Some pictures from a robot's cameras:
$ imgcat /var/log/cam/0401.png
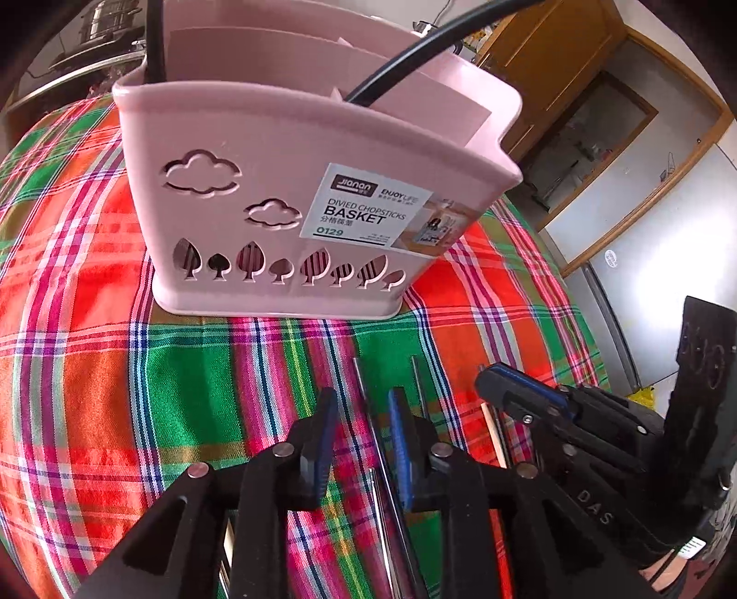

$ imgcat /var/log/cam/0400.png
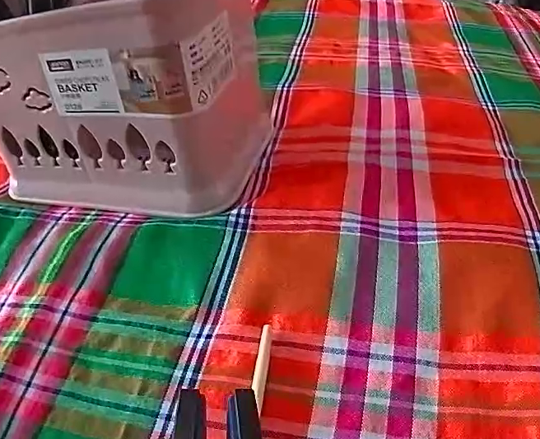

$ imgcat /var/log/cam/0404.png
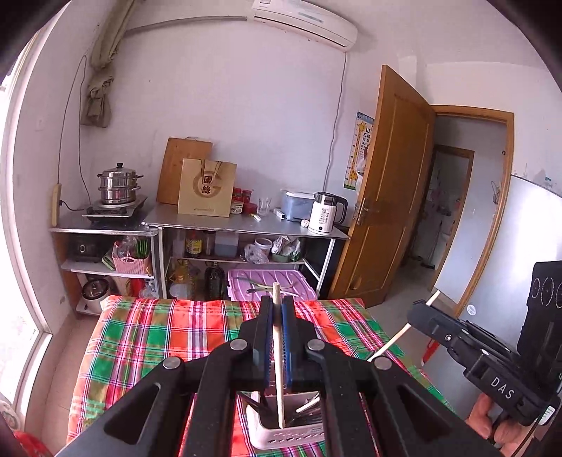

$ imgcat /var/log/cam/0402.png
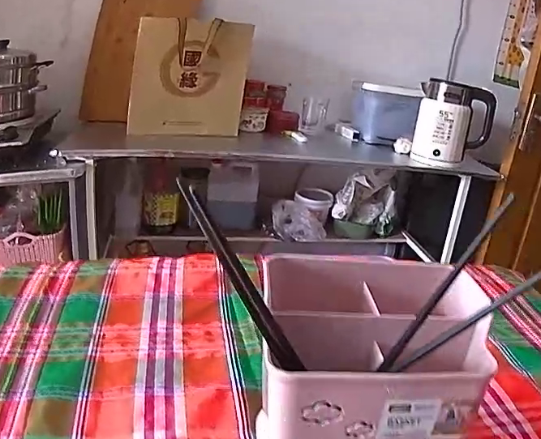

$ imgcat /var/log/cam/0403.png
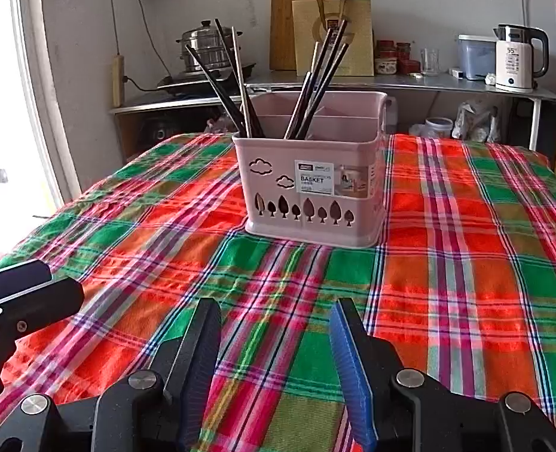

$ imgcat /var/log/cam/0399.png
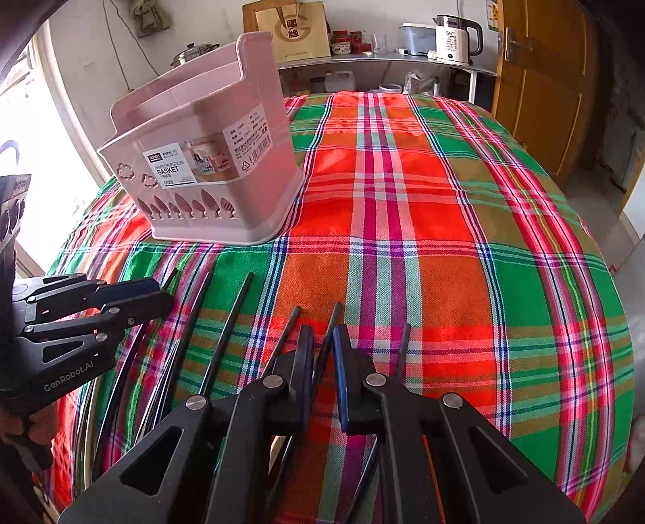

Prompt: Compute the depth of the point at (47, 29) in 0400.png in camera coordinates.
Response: 19.6 cm.

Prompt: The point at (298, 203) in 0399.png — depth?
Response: 19.4 cm.

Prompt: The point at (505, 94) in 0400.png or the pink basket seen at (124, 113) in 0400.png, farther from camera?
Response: The point at (505, 94) in 0400.png.

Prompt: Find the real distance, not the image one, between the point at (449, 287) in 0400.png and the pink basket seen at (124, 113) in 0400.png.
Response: 15.8 cm.

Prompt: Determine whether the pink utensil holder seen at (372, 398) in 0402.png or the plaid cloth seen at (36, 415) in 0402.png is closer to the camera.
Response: The pink utensil holder.

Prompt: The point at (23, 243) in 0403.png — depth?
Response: 43.1 cm.

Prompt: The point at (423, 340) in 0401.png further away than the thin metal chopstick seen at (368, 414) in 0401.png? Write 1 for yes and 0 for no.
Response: 1

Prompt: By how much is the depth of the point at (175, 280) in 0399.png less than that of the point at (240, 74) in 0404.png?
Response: 95.7 cm.

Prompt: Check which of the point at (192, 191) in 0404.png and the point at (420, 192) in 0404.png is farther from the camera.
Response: The point at (420, 192) in 0404.png.

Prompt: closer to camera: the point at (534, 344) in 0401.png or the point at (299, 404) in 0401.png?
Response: The point at (299, 404) in 0401.png.

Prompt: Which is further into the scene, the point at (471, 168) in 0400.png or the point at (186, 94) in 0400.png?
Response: The point at (471, 168) in 0400.png.

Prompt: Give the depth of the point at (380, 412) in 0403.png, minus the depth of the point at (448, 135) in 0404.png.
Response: -195.1 cm.

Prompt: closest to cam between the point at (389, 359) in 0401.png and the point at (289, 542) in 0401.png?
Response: The point at (289, 542) in 0401.png.

